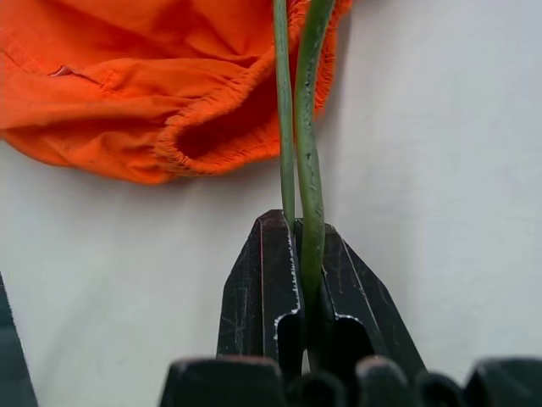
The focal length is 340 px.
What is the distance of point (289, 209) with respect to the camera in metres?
0.085

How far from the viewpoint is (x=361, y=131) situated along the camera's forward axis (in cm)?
15.2

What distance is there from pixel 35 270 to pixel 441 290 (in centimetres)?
17.3

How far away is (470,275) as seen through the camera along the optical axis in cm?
13.6

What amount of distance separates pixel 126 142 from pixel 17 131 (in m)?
0.045

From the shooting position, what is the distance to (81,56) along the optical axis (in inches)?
6.22

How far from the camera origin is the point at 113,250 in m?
0.144

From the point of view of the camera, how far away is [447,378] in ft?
0.178

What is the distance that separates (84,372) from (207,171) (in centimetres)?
9.4

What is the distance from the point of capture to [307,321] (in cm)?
6.7

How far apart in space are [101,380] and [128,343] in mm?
17

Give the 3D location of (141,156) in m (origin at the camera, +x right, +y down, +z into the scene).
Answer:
(-0.049, -0.018, 0.133)

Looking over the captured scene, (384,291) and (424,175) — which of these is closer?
(384,291)

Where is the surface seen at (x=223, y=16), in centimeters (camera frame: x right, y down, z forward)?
(-1.9, -8.1, 14.8)

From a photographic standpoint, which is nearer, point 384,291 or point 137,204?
point 384,291

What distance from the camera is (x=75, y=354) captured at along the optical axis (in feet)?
0.446

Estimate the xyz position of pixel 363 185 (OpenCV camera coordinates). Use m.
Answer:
(0.041, -0.007, 0.145)

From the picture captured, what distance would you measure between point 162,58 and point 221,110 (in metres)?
0.058

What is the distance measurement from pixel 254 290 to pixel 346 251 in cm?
2.2

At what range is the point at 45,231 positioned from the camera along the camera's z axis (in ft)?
0.492
